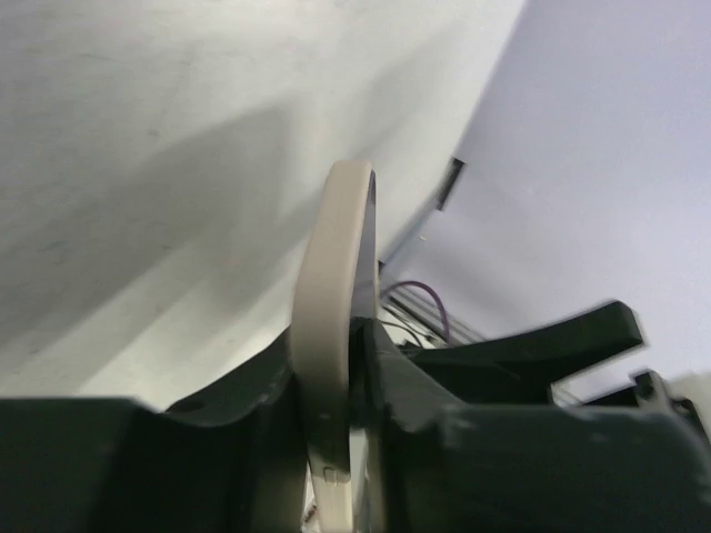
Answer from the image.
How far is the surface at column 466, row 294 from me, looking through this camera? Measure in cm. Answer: 75.5
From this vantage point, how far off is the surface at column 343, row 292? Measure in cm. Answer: 8.7
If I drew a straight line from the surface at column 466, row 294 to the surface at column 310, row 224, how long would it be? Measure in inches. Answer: 22.4
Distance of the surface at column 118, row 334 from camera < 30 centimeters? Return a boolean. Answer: true
